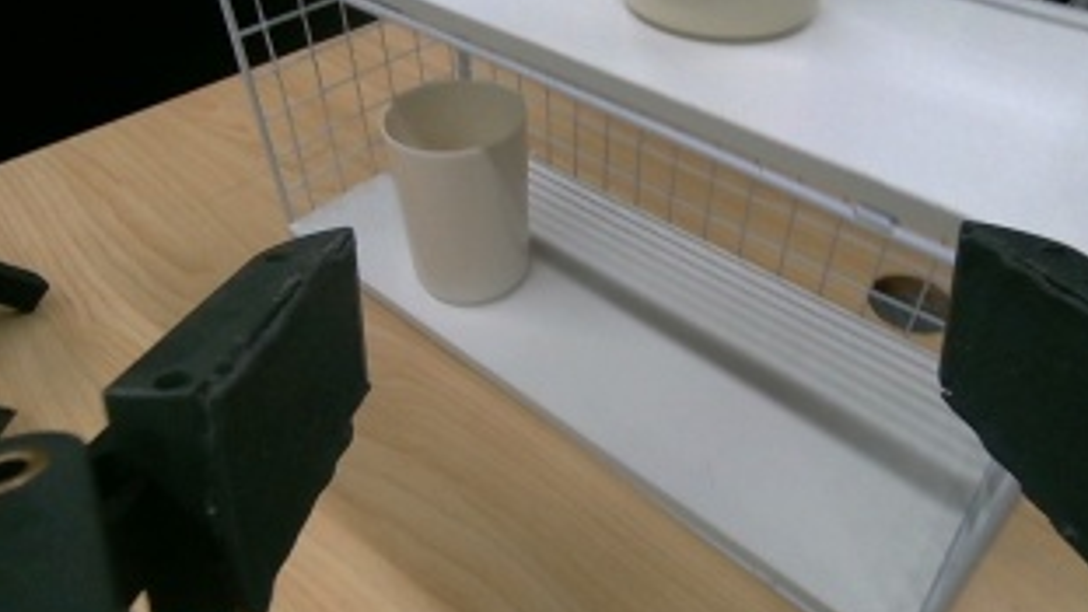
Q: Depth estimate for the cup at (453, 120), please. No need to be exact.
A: about 41 centimetres
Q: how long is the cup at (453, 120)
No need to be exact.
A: about 12 centimetres
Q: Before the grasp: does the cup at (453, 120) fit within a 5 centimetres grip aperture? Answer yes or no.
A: no
